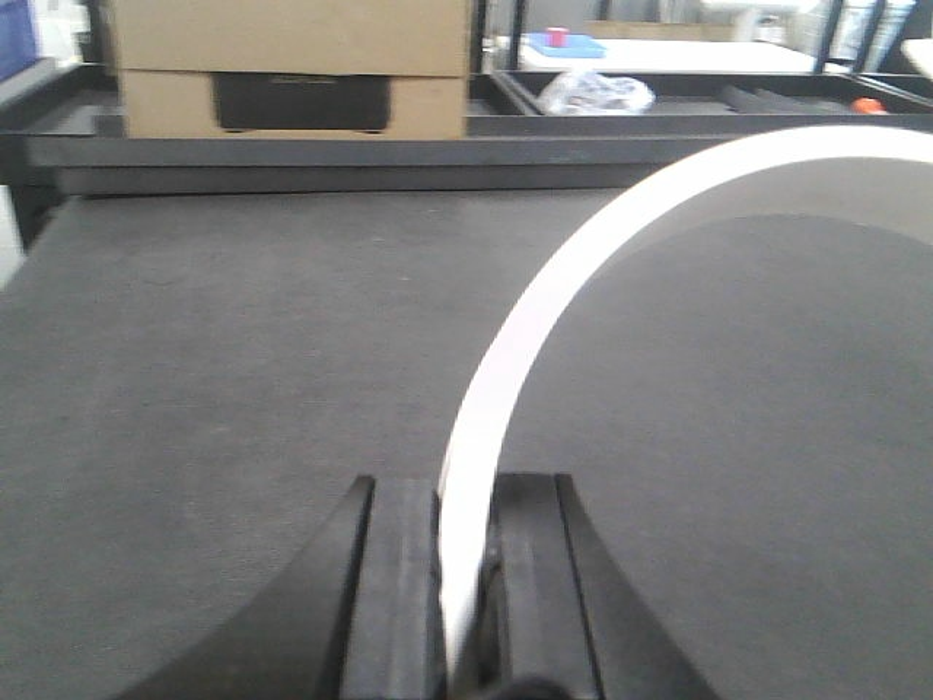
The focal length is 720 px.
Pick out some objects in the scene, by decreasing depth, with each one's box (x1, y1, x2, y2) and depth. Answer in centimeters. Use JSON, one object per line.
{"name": "clear plastic bag", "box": [538, 70, 655, 115], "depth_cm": 183.6}
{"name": "cardboard box", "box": [111, 0, 469, 139], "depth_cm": 98.8}

